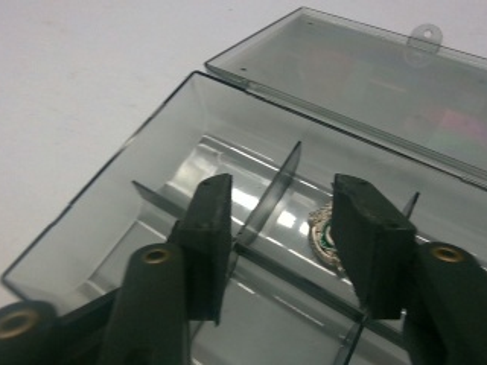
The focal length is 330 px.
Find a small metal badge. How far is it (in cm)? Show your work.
Pixel: (321, 245)
Edge pixels: (318, 211), (328, 266)
Size in pixels = sqrt((328 - 318)**2 + (266 - 211)**2) = 56 px
Real size ~ 2.9 cm
Depth = focal length * real size / size in pixels = 330 * 2.9 / 56 = 17.1 cm
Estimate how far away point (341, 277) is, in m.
0.156
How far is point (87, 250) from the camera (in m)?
0.156
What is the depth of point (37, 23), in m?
0.282
